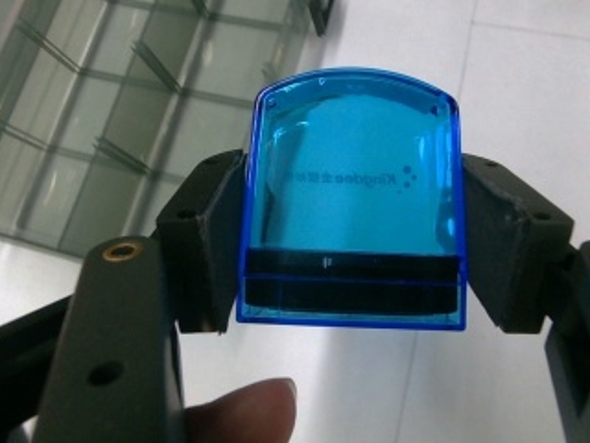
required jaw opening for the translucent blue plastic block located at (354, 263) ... 52 mm
